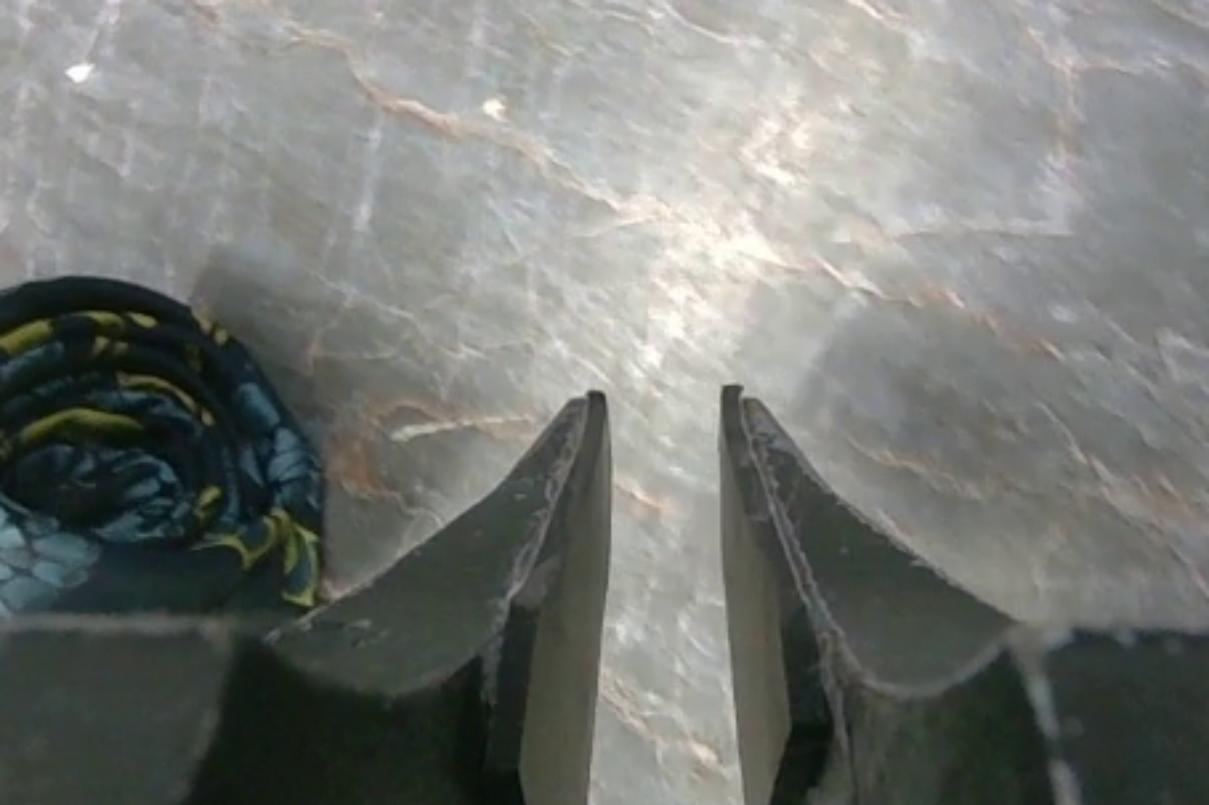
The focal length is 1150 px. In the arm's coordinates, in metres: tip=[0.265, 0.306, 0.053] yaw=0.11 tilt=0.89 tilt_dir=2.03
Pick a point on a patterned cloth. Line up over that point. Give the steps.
Patterned cloth: pixel (96, 466)
Spot straight below the gripper: (767, 376)
Gap right in the picture ~ -0.113 m
Gap up in the picture ~ -0.019 m
Picture right, in the arm's axes = (cos(yaw), sin(yaw)) = (cos(0.11), sin(0.11)) = (0.994, 0.110)
Picture up, in the arm's axes = (-sin(yaw), cos(yaw)) = (-0.110, 0.994)
Move = gap right * picture right + gap up * picture up = -0.113 * (0.994, 0.110) + (-0.019) * (-0.110, 0.994) = (-0.110, -0.031) m
Target = tip + move = (0.265, 0.306) + (-0.110, -0.031) = (0.155, 0.275) m
Distance to move = sqrt((-0.110)**2 + (-0.031)**2) = 0.114 m
Lined up before moving (within 0.02 m)? 0.114 >= 0.02, so no
